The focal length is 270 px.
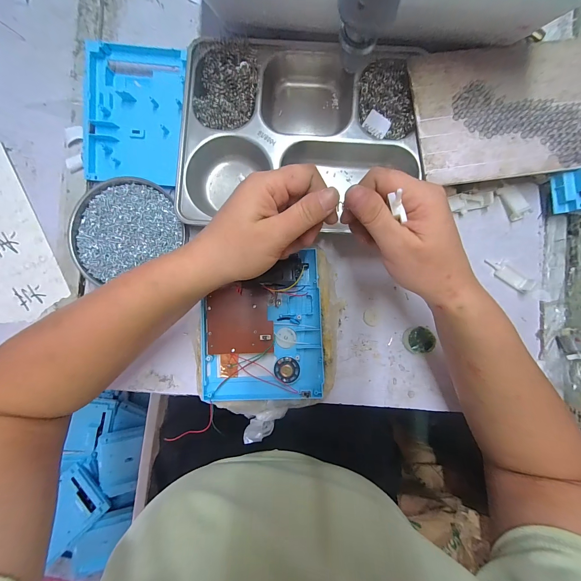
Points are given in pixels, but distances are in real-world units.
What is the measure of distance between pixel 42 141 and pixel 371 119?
1.341 ft

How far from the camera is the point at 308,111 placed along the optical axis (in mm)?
351

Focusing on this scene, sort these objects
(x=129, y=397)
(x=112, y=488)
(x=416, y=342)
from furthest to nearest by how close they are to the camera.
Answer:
(x=129, y=397) → (x=112, y=488) → (x=416, y=342)

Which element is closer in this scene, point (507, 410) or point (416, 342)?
point (507, 410)

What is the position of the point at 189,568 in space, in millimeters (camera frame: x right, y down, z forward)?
(-68, 188, 185)

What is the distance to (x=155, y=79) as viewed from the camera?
1.130 ft

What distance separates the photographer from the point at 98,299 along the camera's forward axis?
0.213 metres

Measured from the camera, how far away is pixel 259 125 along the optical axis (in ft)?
1.042

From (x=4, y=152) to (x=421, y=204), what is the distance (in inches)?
19.42

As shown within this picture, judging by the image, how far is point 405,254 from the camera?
201mm

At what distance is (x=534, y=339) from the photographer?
1.113 feet

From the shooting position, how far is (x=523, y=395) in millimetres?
230

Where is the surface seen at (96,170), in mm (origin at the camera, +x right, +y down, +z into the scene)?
(-244, -152, 345)

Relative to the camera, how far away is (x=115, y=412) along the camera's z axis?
26.81 inches

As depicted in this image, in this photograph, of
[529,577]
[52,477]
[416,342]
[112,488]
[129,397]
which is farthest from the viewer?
[129,397]

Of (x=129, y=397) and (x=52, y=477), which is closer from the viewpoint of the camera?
(x=52, y=477)

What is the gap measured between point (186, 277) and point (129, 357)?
10.3 cm

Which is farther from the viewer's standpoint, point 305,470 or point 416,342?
point 416,342

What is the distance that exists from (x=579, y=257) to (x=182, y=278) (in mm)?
453

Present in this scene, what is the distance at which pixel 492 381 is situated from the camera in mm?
234

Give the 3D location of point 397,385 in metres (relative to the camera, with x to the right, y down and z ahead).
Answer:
(0.132, 0.117, 0.338)

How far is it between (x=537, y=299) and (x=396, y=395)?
0.210 m

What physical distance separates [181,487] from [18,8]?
0.605m
